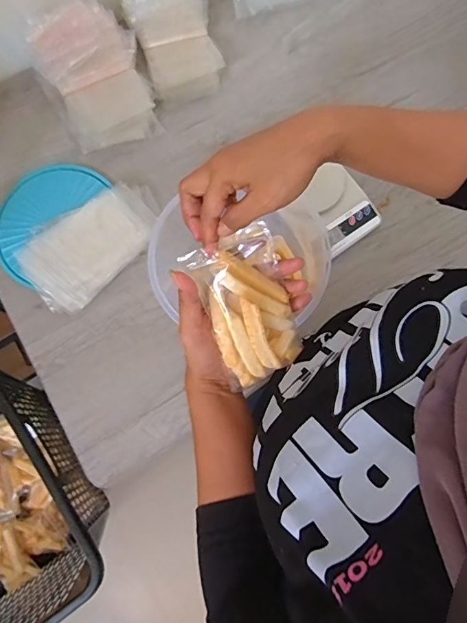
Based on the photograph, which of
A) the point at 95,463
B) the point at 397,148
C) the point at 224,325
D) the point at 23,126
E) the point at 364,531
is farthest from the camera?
the point at 23,126

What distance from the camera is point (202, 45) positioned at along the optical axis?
0.718m

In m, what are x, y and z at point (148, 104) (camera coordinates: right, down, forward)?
(-0.131, -0.320, 0.674)

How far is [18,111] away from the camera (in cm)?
74.6

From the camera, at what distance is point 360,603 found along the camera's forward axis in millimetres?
206

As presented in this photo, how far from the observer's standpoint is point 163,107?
743 mm

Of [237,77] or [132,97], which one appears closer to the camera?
[132,97]

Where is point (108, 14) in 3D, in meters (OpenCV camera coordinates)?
(-0.194, -0.462, 0.680)

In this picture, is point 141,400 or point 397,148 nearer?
point 397,148

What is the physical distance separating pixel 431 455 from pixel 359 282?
1.689 ft

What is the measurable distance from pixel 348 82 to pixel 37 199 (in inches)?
22.51

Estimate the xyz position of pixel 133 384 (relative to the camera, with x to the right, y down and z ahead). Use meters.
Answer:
(-0.154, 0.112, 0.685)

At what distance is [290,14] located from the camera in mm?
766

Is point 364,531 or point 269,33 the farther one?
point 269,33

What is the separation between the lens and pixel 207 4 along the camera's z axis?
0.764 meters

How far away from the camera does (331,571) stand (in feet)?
0.735

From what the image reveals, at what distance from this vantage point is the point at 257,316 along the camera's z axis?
1.307 ft

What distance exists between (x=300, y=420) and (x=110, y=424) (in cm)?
44.3

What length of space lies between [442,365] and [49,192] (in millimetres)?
670

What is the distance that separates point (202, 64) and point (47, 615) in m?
0.855

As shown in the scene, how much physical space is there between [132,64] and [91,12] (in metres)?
0.091

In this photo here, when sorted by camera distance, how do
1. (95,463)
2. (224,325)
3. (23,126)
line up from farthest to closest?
(23,126), (95,463), (224,325)

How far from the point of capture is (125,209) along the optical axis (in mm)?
695
